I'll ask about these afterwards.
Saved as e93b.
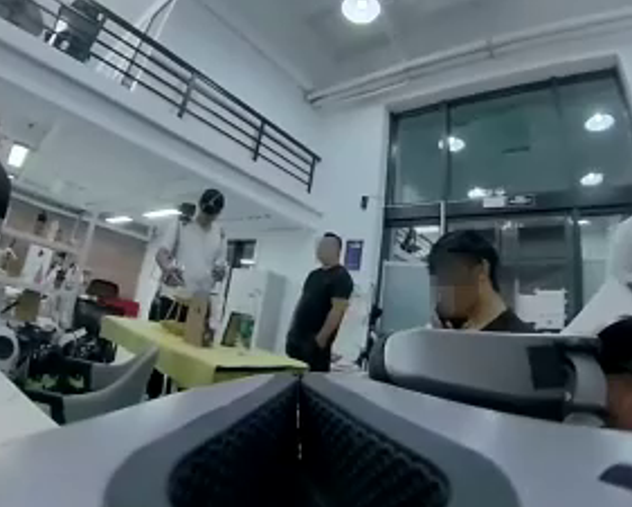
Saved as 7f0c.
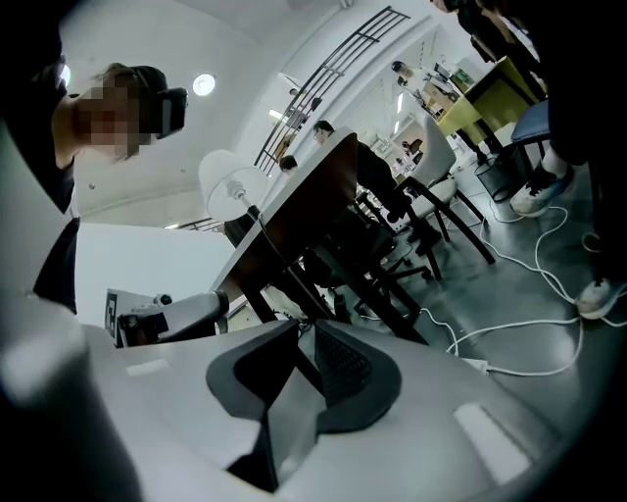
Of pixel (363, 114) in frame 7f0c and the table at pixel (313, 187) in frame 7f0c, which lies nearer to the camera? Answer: the table at pixel (313, 187) in frame 7f0c
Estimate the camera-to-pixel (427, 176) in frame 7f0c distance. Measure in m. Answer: 0.52 m
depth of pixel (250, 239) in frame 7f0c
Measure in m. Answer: 0.22 m
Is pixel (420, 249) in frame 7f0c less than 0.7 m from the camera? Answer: no
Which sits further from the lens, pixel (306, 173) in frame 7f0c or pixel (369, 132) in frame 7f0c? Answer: pixel (369, 132) in frame 7f0c
